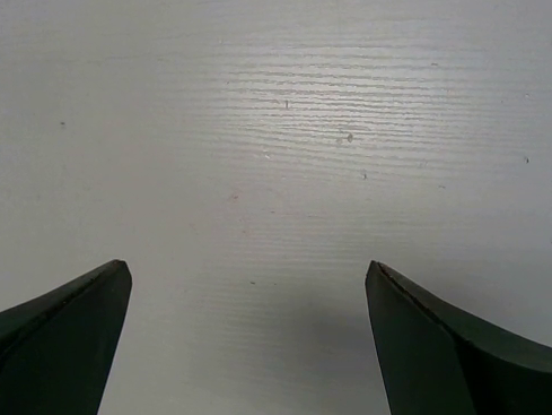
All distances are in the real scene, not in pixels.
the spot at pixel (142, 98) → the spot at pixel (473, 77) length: 0.19m
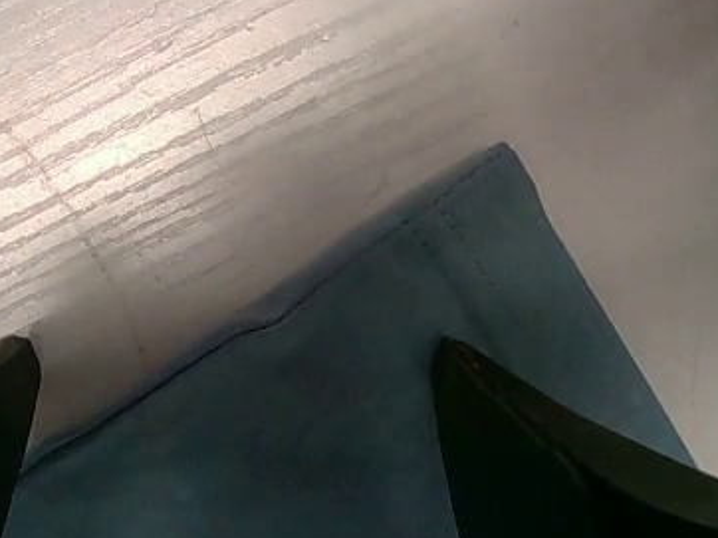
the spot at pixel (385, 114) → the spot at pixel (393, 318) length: 0.04m
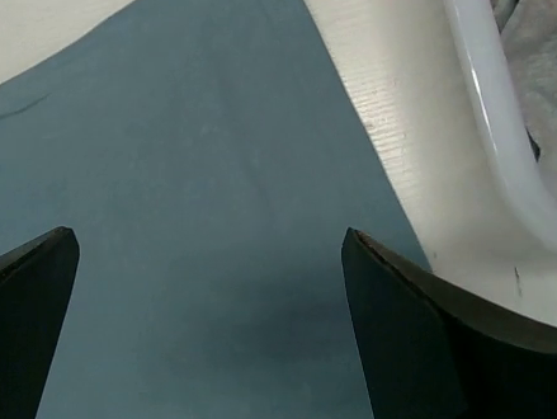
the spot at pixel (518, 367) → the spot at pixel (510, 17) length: 0.20m
